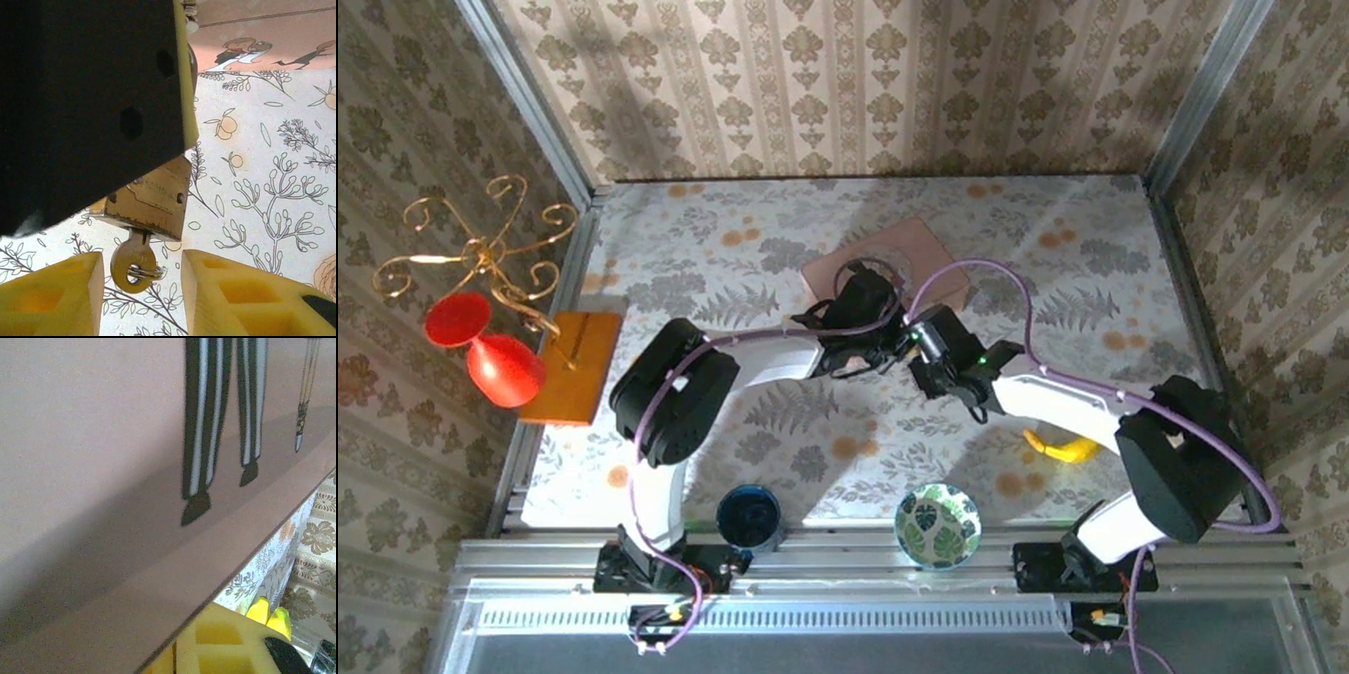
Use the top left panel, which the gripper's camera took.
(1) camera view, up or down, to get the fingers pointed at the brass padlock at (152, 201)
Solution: up
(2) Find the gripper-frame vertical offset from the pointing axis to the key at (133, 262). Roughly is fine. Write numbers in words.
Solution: one centimetre up
